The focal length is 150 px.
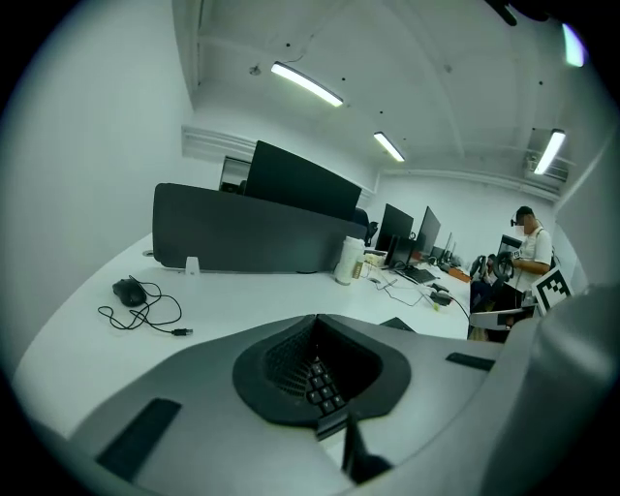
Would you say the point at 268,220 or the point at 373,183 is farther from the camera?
the point at 373,183

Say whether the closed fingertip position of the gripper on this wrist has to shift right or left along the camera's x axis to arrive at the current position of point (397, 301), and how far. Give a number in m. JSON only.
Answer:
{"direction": "right", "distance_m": 0.351}

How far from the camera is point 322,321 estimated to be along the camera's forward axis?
0.094 meters

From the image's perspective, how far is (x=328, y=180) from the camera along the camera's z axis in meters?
0.683

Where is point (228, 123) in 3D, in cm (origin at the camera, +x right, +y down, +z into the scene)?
(-178.1, -252.5, 231.0)

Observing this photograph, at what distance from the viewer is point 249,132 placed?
2.604 m

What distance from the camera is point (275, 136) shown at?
2906 millimetres

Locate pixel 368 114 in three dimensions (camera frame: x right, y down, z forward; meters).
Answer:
(1.305, -3.010, 2.645)

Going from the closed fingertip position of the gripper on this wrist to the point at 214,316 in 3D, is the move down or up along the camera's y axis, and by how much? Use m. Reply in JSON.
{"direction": "down", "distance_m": 0.102}

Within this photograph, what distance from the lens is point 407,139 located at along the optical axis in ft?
10.010

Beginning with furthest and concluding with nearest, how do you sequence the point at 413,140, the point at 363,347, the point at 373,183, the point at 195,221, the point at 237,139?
the point at 373,183
the point at 413,140
the point at 237,139
the point at 195,221
the point at 363,347

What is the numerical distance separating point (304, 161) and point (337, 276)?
0.516 metres

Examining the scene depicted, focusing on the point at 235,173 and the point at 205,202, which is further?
the point at 235,173

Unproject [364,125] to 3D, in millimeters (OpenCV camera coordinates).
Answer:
(1330, -3021, 3035)

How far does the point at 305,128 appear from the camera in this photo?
3.143 m

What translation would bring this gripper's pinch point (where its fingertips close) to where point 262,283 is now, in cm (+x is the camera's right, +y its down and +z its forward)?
(-17.1, 7.6, 33.7)

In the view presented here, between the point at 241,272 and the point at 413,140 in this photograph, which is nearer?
the point at 241,272

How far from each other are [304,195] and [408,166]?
17.064 ft

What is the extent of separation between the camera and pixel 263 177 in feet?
1.731

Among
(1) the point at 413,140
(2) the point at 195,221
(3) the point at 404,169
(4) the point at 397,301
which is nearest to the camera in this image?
(2) the point at 195,221

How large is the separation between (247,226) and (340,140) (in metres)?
4.533

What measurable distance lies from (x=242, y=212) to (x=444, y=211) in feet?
15.411

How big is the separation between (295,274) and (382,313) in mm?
353

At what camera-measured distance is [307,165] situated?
59.8cm

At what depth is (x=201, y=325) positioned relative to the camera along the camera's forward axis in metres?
0.222

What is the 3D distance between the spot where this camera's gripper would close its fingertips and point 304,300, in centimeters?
33.5

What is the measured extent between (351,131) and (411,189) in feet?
8.370
